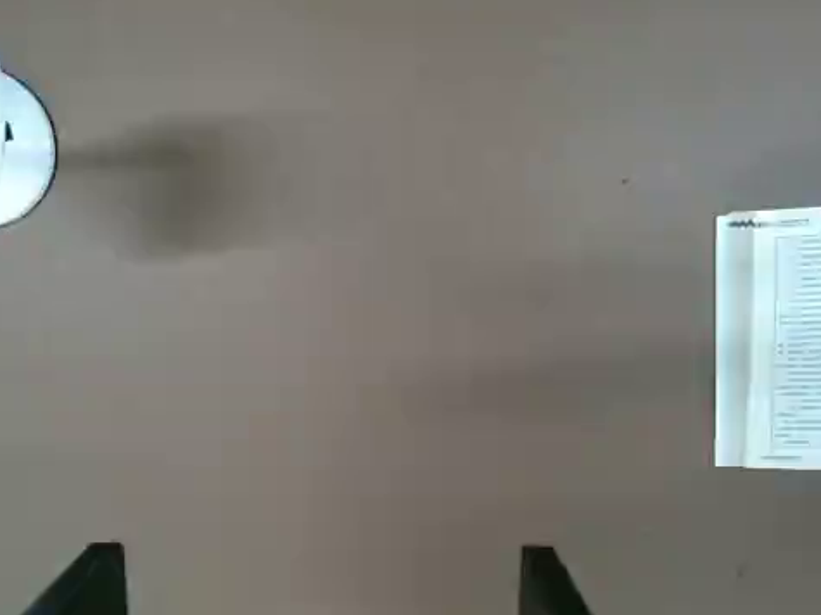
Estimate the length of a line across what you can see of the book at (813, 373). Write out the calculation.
Real size ≈ 23.5 cm
Edges: (813, 208), (813, 467)
Size in pixels = 467 - 208 = 259 px
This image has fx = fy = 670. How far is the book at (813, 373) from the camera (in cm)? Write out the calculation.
Depth = focal length * real size / size in pixels = 670 * 23.5 / 259 = 60.8 cm
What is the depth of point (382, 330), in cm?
61.9
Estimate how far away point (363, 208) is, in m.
0.604
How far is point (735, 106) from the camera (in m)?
0.599
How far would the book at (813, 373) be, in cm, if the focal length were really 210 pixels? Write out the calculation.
Depth = focal length * real size / size in pixels = 210 * 23.5 / 259 = 19.1 cm
